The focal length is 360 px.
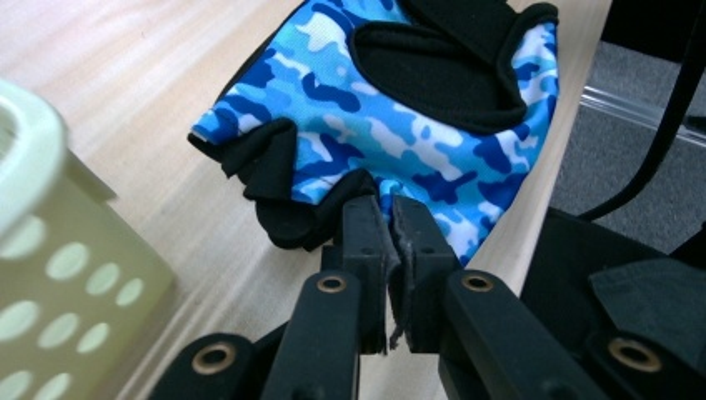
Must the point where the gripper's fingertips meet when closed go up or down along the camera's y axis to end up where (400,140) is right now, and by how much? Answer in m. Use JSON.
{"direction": "up", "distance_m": 0.022}

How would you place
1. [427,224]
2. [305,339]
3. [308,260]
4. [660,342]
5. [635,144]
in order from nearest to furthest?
[305,339], [427,224], [308,260], [660,342], [635,144]

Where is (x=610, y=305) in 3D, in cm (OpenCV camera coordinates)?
(15.4, 6.3, 21.5)

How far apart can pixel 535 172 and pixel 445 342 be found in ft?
0.415

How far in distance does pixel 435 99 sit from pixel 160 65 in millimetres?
164

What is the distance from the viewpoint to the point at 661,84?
1.119 m

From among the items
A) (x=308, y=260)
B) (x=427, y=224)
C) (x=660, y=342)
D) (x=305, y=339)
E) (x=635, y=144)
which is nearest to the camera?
(x=305, y=339)

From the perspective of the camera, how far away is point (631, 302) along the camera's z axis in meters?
0.216

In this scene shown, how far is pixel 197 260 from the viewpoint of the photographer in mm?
141

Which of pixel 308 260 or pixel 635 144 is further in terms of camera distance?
pixel 635 144

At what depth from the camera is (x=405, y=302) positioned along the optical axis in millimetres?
74

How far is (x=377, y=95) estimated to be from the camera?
0.291 ft

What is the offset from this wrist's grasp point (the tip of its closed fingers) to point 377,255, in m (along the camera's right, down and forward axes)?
(-0.005, 0.004, -0.041)

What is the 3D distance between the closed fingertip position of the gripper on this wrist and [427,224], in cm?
3.2

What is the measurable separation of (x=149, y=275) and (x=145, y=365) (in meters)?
0.032

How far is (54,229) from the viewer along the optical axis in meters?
0.076

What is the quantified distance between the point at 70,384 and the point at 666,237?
1196 mm

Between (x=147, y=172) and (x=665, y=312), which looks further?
(x=665, y=312)

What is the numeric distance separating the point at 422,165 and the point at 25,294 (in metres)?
0.094

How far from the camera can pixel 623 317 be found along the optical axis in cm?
21.1

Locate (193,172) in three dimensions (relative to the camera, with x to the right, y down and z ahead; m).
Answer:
(-0.071, -0.012, 0.161)

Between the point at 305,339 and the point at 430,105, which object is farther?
the point at 430,105

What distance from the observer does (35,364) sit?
8.9cm

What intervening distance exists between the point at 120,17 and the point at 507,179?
23.5cm

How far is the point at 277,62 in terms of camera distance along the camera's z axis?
0.287 feet

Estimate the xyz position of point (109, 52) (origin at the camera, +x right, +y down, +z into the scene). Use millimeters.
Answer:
(-133, -81, 196)

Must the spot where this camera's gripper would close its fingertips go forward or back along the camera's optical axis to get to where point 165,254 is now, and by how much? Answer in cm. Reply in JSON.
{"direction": "forward", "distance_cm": 2.8}
